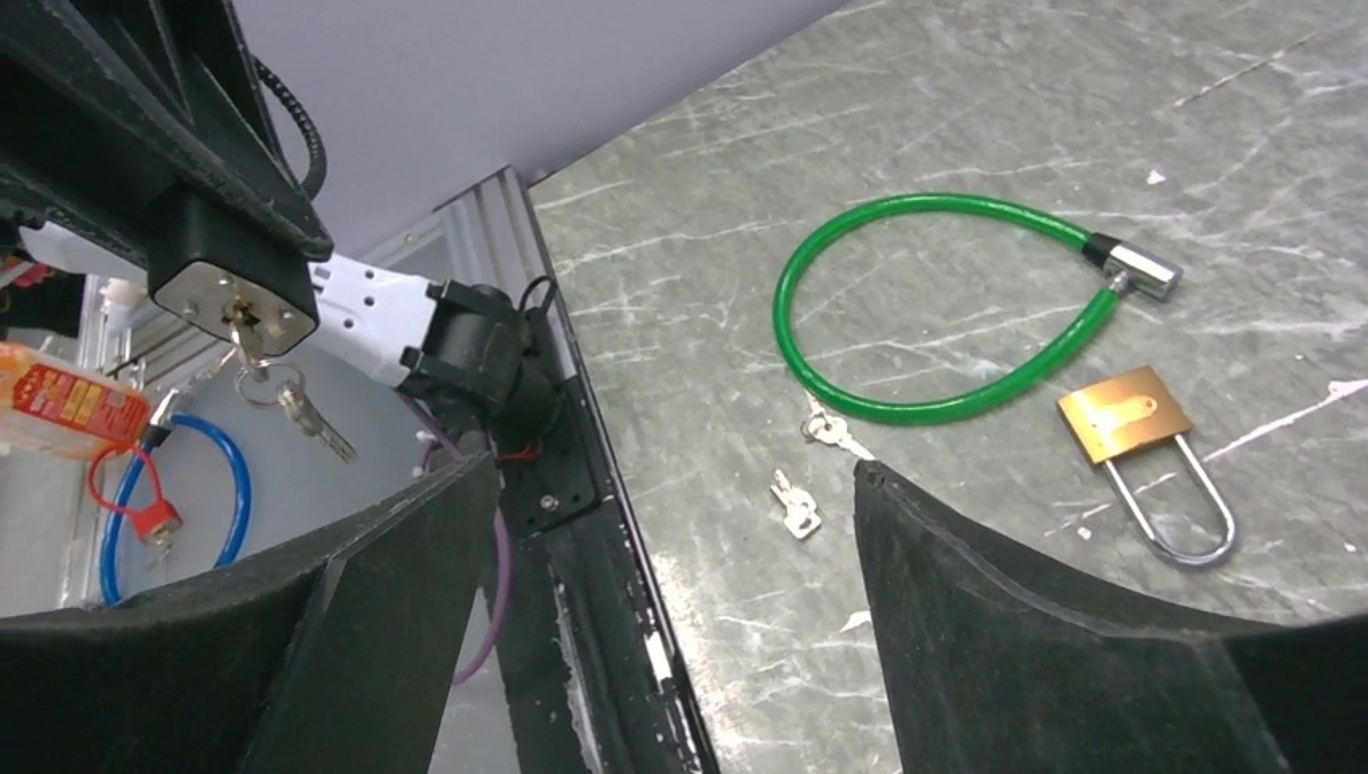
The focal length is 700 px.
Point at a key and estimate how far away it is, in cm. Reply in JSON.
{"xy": [800, 507], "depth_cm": 46.4}
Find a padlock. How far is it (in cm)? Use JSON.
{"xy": [1123, 415], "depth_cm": 41.0}
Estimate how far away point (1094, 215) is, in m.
0.485
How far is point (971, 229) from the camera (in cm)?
51.3
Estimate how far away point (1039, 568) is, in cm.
8.7
